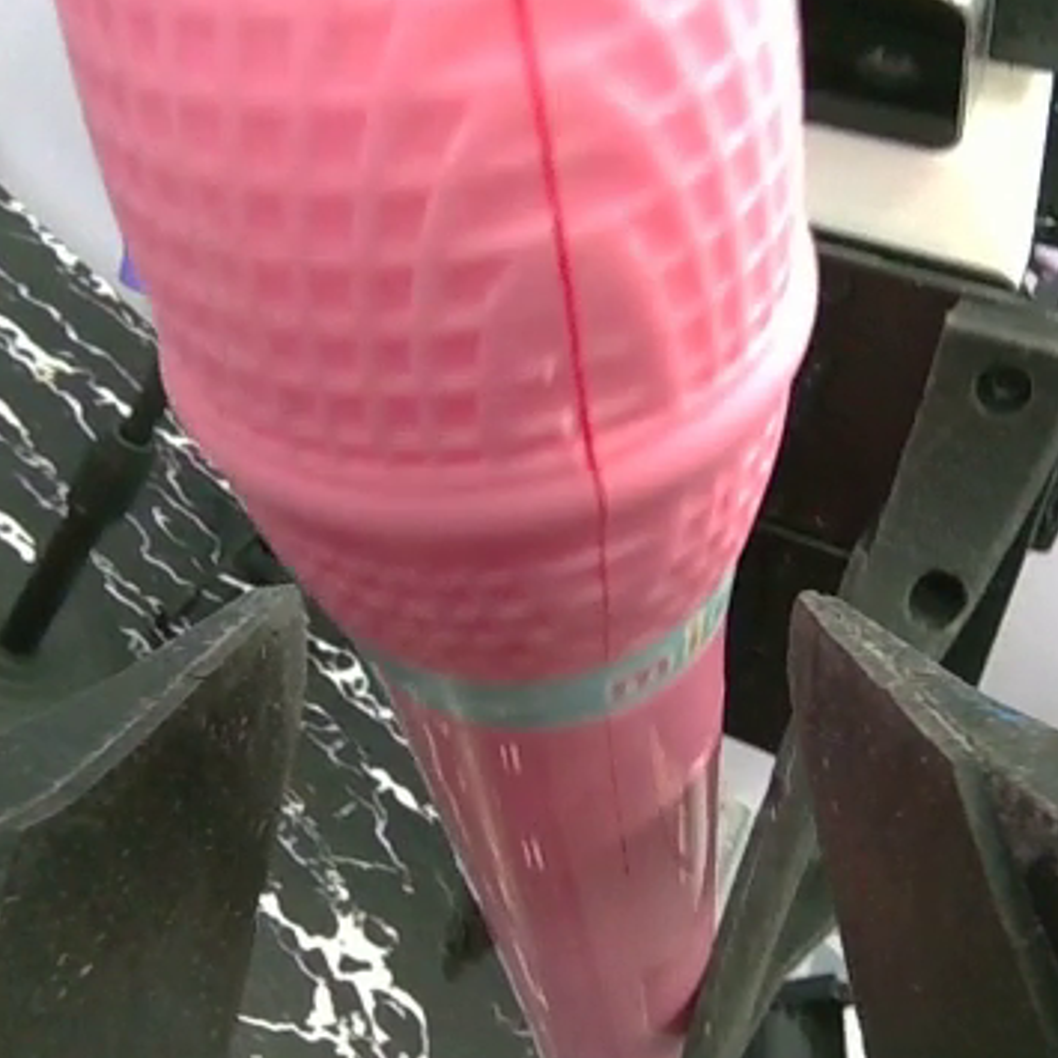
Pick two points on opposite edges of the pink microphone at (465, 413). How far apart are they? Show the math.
True span: about 3.6 cm
Edge pixels: (211, 461), (803, 350)
Span in the image = sqrt((803 - 211)^2 + (461 - 350)^2) = 602 px
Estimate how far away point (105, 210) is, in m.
0.779
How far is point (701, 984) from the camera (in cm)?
16.6
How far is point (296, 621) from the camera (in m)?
0.140
